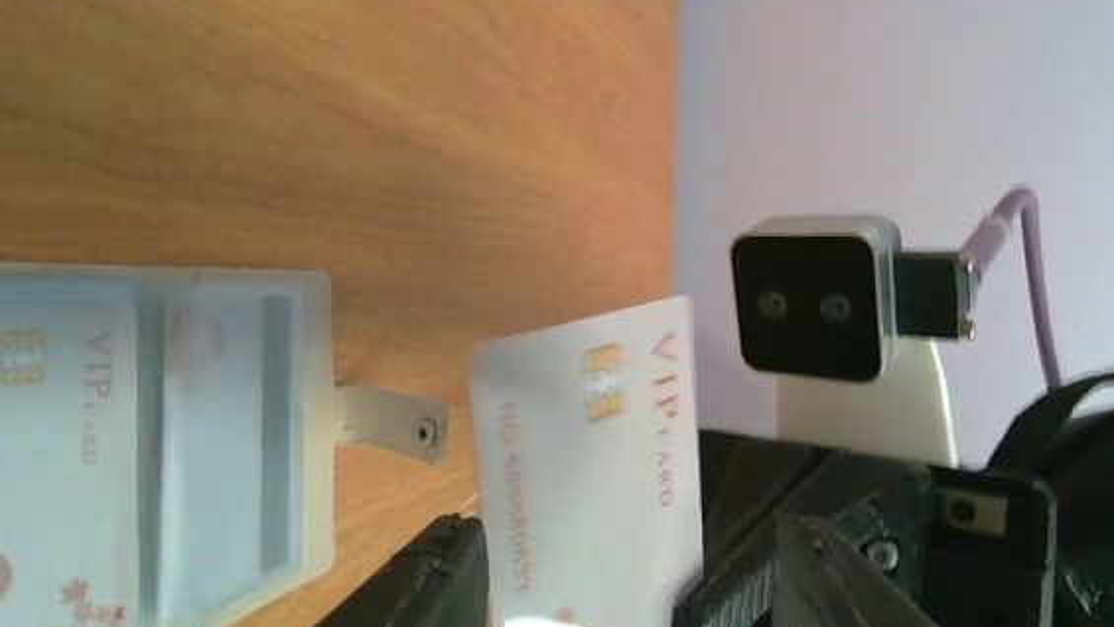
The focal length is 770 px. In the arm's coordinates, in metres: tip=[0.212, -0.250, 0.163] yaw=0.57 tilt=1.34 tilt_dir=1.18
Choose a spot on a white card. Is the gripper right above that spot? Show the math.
White card: pixel (584, 405)
Where the gripper would land: (501, 549)
Offset right in the image ≈ 0.015 m
Offset up in the image ≈ 0.019 m
Image right, in the arm's axes = (cos(yaw), sin(yaw)) = (cos(0.57), sin(0.57)) = (0.842, 0.540)
Image up, in the arm's axes = (-sin(yaw), cos(yaw)) = (-0.540, 0.842)
Move = offset right × image right + offset up × image up = 0.015 × (0.842, 0.540) + 0.019 × (-0.540, 0.842) = (0.002, 0.024) m
Goal = tip + move = (0.212, -0.250) + (0.002, 0.024) = (0.214, -0.226) m
Length of the move = √(0.002² + 0.024²) = 0.024 m
Lined up (within 0.02 m)? 0.024 ≥ 0.02, so no
